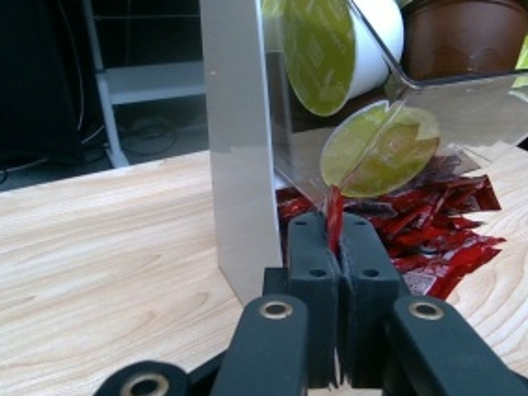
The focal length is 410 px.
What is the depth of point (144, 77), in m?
1.688
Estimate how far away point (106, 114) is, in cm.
163.0
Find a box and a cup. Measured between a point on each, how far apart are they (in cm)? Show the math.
Box: at (489, 108), depth ≈ 15.8 cm
Cup: at (465, 32), depth ≈ 14.3 cm
Difference in the image plane ≈ 2.8 cm
Depth difference = 15.8 - 14.3 = 1.5 cm
Distance = sqrt(difference in the image plane^2 + depth difference^2) = sqrt(2.8^2 + 1.5^2) = 3.2 cm
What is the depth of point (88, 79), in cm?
157.1
